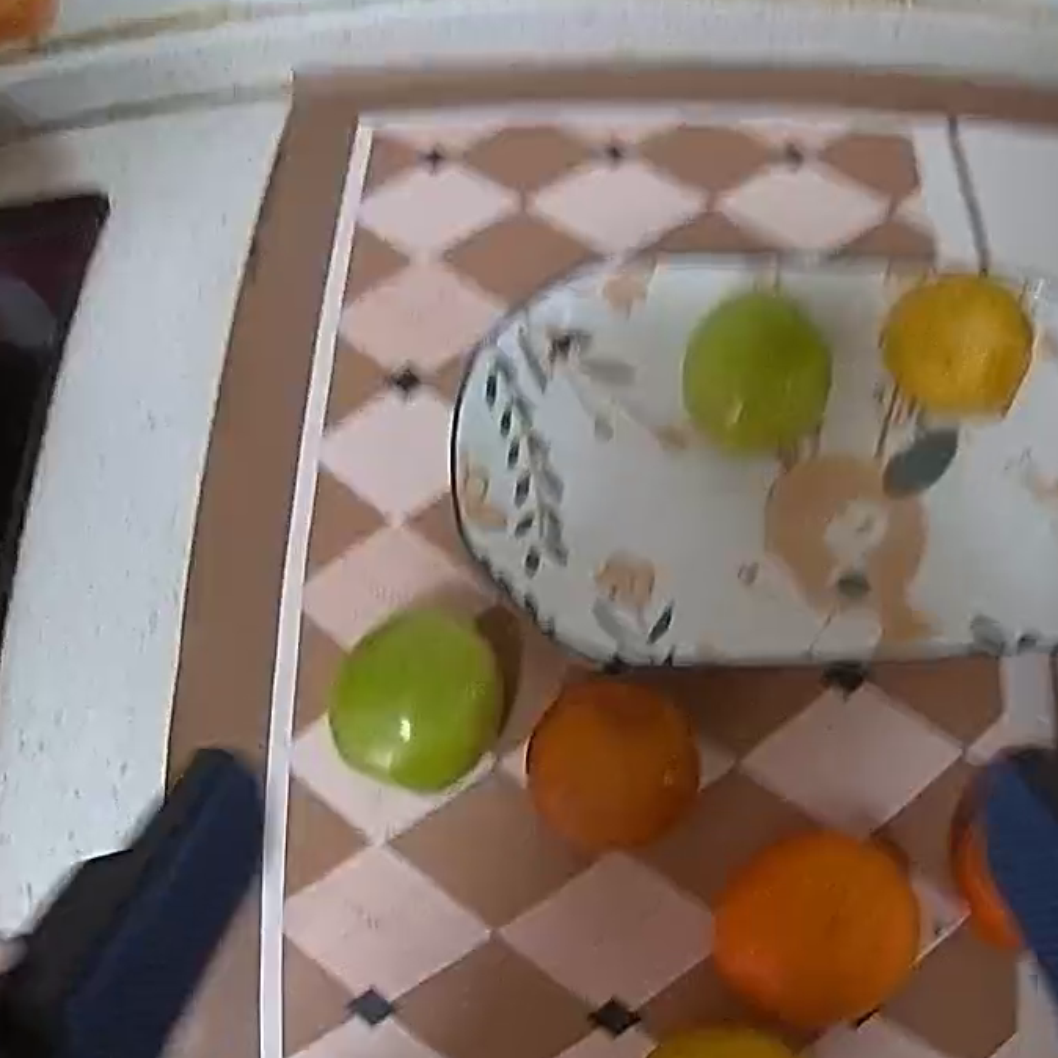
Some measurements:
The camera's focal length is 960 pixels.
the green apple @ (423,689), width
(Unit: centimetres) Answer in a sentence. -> Width-wise, the green apple @ (423,689) comes in at 5.3 cm.
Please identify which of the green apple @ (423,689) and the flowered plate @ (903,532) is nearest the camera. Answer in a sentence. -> Of the green apple @ (423,689) and the flowered plate @ (903,532), the camera is closer to the green apple.
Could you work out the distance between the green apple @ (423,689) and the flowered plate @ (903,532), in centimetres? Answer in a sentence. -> Measured in 3D, the distance from the green apple @ (423,689) to the flowered plate @ (903,532) is 18.4 cm.
